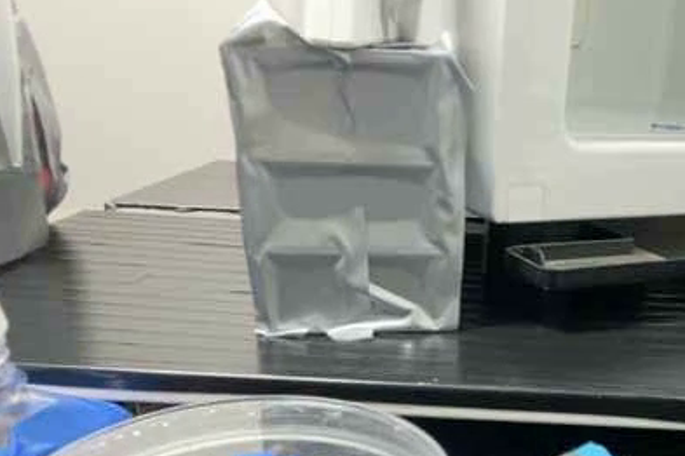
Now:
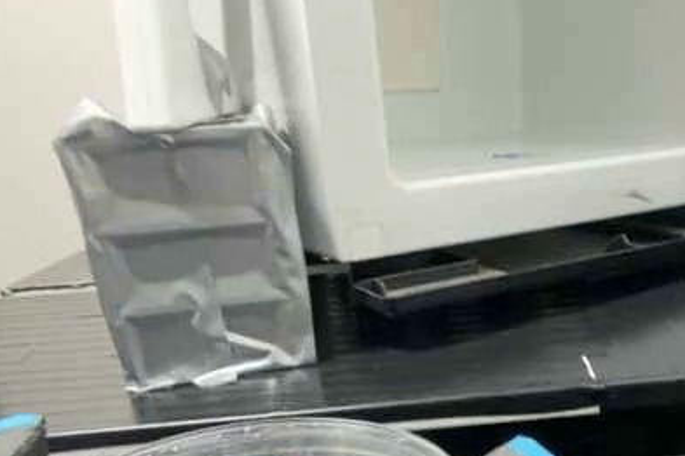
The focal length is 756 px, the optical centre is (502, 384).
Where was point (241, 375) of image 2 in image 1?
[377, 332]
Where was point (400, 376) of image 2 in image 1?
[554, 359]
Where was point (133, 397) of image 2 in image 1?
[260, 341]
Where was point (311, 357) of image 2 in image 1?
[452, 324]
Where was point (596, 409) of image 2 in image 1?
out of view
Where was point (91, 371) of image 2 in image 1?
[212, 305]
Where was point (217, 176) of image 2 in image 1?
[389, 108]
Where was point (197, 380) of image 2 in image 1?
[331, 332]
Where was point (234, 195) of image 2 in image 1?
[404, 132]
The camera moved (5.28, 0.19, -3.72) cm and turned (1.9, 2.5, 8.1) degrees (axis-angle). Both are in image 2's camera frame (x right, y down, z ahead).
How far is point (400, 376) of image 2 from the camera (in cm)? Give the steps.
In image 1: (554, 359)
Lens distortion: small
With the camera's turn undone = (554, 359) rotated by (-1.9, -2.5, -8.1) degrees = (519, 379)
Parallax in x = 519 - 400 = 119 px
Pixels from centre = 519 - 502 = 17 px
Depth = (focal length * move right - pixels from centre * move ahead) / parallax = (756 * 5.28 - 17 * (-3.72)) / 119 = (3991.68 - (-63.24)) / 119 = 4054.92 / 119 = 34.1 cm
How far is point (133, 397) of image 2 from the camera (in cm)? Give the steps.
In image 1: (260, 341)
Lens distortion: small
With the camera's turn undone = (260, 341) rotated by (-1.9, -2.5, -8.1) degrees = (221, 403)
Parallax in x = 221 - 133 = 88 px
Pixels from centre = 221 - 502 = -281 px
Depth = (focal length * move right - pixels from centre * move ahead) / parallax = (756 * 5.28 - (-281) * (-3.72)) / 88 = (3991.68 - 1045.32) / 88 = 2946.36 / 88 = 33.5 cm
